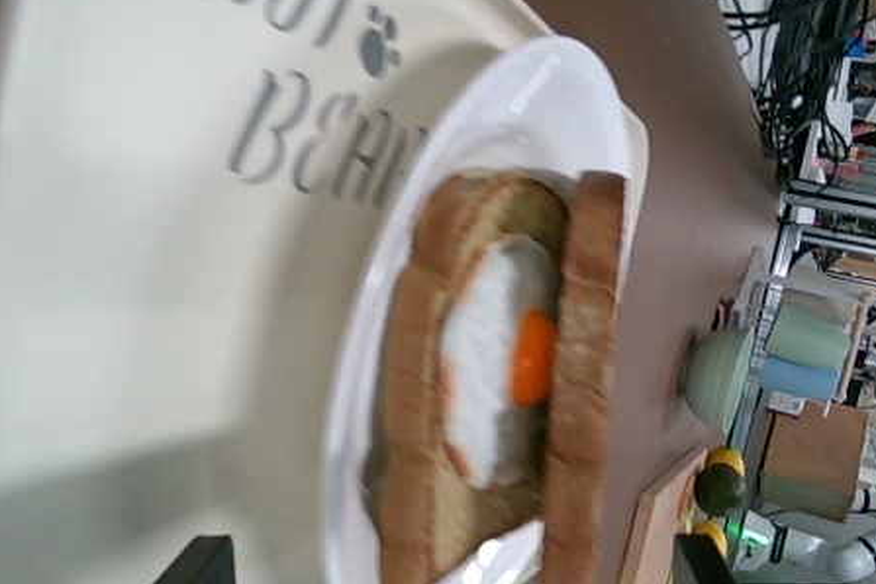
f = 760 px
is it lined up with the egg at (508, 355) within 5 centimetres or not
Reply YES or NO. YES
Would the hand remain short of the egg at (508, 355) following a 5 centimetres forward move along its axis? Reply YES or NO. YES
